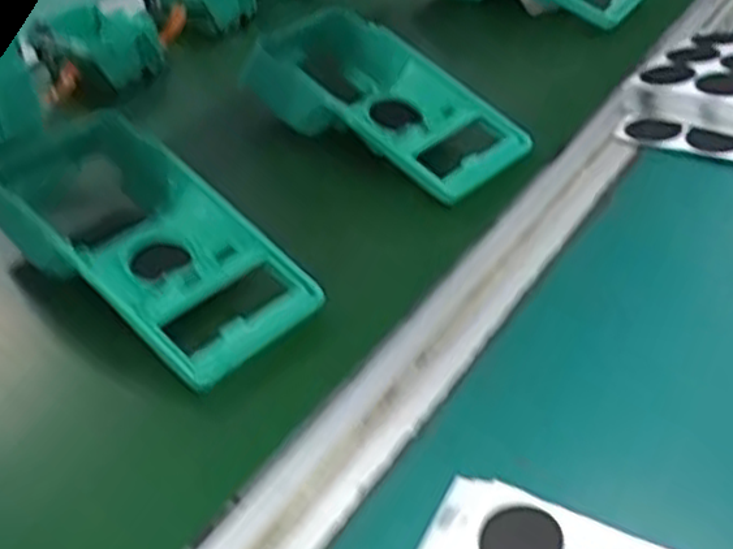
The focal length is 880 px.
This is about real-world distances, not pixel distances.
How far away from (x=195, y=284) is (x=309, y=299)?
56 mm

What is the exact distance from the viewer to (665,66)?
1.896ft

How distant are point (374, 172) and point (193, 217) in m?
0.117

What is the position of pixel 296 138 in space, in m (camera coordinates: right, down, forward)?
(-0.045, -0.088, 0.571)

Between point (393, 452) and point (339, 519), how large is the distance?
0.038 m

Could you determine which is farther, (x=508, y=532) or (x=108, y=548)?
(x=108, y=548)

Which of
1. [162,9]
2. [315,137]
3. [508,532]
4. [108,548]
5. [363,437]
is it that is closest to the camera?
[508,532]

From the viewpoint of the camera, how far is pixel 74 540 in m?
0.916

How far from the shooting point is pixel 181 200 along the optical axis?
46.5 centimetres

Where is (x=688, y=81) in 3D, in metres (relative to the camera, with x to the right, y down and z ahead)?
(0.198, -0.119, 0.538)

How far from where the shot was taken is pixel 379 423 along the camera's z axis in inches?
14.36

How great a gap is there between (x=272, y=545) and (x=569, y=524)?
0.347 ft

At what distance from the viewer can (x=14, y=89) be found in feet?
1.818

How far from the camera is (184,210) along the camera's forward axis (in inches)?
18.20

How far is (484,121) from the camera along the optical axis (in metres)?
0.543

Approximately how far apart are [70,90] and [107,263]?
0.260 m

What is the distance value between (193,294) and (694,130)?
316 mm

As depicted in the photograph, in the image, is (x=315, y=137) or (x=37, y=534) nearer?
(x=315, y=137)

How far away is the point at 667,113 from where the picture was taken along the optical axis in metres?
0.547

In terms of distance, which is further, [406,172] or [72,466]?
[72,466]

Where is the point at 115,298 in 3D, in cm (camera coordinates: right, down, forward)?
(-11.5, 1.1, 41.0)

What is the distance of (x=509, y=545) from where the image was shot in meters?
0.300

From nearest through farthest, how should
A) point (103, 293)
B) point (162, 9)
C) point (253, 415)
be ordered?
point (103, 293) → point (253, 415) → point (162, 9)
